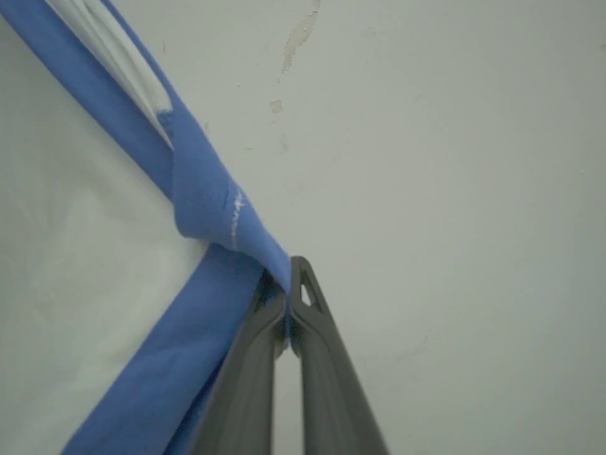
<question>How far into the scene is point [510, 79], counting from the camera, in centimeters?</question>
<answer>29.9 cm.</answer>
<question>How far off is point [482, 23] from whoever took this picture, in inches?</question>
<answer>12.0 in.</answer>
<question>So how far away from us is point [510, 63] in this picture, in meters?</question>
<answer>0.300 m.</answer>
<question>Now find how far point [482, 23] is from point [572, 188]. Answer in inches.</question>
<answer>7.1 in.</answer>
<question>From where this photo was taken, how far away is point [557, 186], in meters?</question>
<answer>0.295 m.</answer>
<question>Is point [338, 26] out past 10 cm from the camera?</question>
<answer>Yes.</answer>
